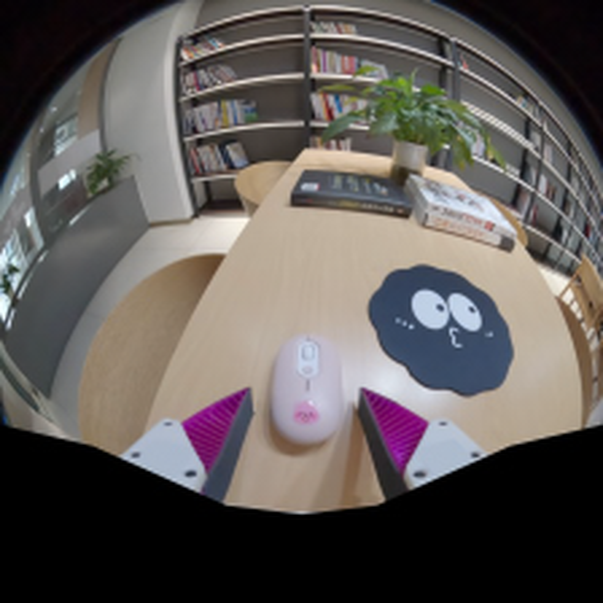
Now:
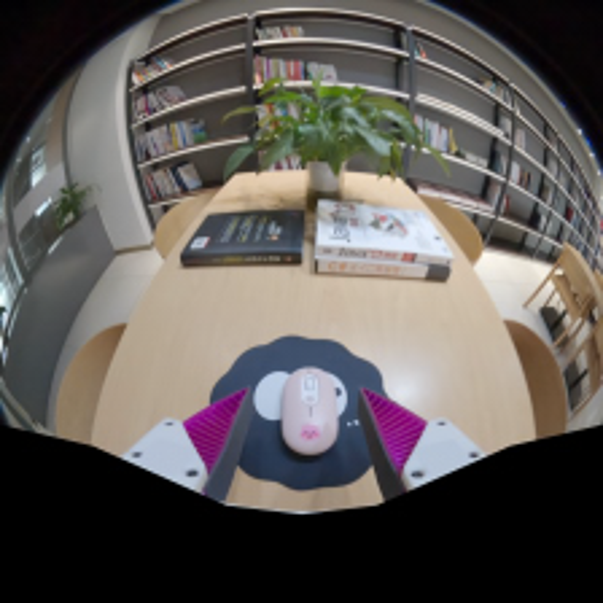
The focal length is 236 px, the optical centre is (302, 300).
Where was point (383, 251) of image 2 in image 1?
[473, 217]
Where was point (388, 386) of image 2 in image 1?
[499, 312]
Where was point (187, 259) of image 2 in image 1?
[298, 199]
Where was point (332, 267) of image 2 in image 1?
[437, 223]
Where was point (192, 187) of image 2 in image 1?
[239, 165]
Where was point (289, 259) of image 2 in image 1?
[400, 212]
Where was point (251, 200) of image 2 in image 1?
[335, 168]
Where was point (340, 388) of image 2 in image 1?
[473, 307]
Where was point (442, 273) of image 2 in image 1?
[509, 244]
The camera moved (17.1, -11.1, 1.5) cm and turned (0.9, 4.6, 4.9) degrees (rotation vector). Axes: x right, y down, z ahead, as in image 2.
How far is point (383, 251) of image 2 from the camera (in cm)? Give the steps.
In image 1: (473, 217)
Lens distortion: too large to triangulate
Depth ~ 38.5 cm
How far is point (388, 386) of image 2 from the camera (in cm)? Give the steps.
In image 1: (499, 312)
Lens distortion: too large to triangulate
Depth ~ 27.0 cm
